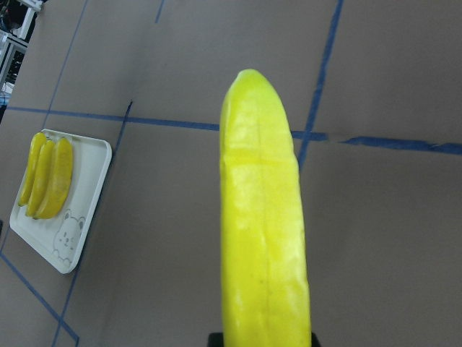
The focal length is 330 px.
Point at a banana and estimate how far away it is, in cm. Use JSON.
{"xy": [265, 293], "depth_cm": 11.9}
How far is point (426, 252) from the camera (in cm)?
28.9
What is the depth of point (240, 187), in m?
0.129
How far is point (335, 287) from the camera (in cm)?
32.9
